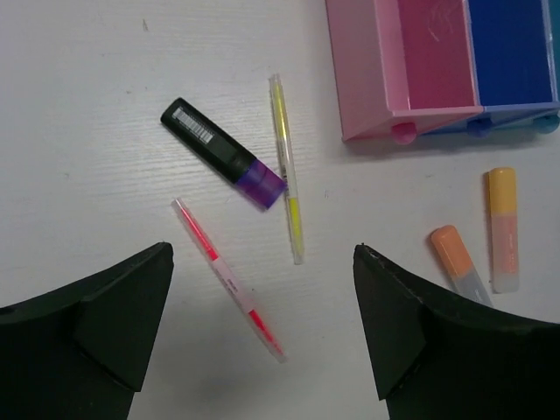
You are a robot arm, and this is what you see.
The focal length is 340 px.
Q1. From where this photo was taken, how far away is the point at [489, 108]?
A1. ~242 mm.

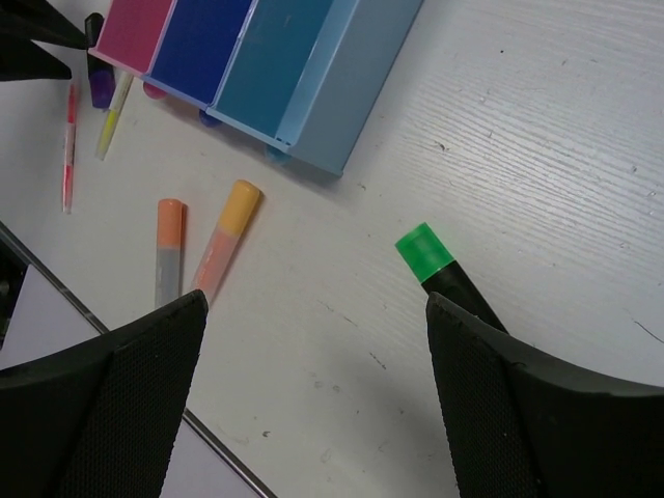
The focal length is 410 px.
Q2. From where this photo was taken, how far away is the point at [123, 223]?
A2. ~416 mm.

